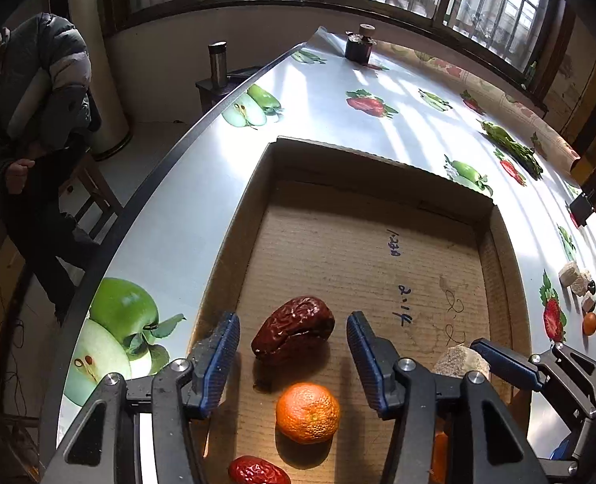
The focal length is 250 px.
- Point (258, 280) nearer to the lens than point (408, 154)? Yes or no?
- Yes.
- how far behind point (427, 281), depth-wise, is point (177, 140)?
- Looks like 47.2 in.
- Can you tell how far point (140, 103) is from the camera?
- Looks like 49.9 in.
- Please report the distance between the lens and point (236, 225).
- Around 5.2 in.
